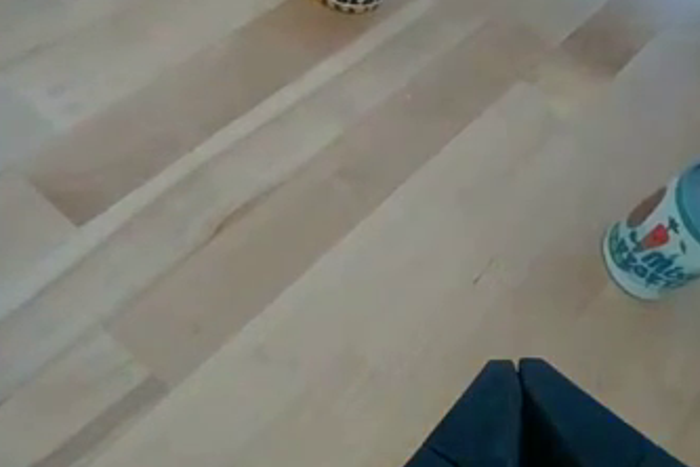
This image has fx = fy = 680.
The gap between the jaw tips and the small can at (694, 228) is about 12.7 inches.
